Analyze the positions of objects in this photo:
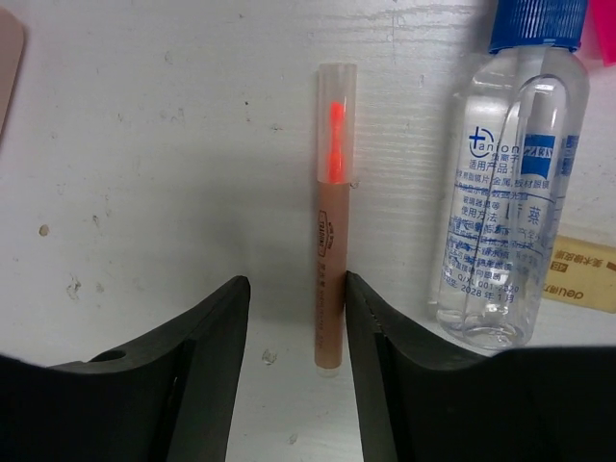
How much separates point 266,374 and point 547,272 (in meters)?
0.118

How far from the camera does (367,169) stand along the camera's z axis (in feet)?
0.452

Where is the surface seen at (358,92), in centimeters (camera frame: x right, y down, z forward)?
(1.7, -4.8, 13.0)

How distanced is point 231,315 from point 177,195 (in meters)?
0.056

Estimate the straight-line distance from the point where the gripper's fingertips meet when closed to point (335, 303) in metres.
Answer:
0.018

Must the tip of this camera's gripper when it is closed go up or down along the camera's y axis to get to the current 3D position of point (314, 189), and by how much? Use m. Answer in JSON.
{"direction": "up", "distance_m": 0.036}

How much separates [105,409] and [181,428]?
0.028 metres

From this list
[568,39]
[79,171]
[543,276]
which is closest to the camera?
[568,39]

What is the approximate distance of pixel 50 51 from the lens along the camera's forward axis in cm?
13.4

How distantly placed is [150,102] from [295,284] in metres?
0.087

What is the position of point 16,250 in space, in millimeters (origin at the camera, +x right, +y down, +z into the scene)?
(-125, 7, 160)

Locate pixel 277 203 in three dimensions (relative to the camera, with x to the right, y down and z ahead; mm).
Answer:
(-12, -11, 144)

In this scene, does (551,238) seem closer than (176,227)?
Yes

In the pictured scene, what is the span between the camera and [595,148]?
129 mm

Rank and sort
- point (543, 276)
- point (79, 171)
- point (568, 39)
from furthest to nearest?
point (79, 171), point (543, 276), point (568, 39)

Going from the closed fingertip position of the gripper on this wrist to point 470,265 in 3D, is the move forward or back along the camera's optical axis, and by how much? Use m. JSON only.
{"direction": "back", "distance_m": 0.025}

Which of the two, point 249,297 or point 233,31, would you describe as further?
point 249,297

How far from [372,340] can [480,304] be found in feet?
0.194

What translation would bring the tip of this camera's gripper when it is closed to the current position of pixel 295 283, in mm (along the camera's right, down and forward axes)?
(0, 1, 4)

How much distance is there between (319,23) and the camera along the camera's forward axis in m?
0.125

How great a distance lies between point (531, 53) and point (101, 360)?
12.9 centimetres

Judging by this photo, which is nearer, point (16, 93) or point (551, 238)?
point (551, 238)

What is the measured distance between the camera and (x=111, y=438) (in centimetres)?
5.5

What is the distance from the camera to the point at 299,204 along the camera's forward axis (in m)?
0.144

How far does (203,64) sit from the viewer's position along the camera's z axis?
0.432 feet

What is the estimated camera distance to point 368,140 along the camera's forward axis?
13.5 cm

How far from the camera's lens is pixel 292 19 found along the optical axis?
125 mm
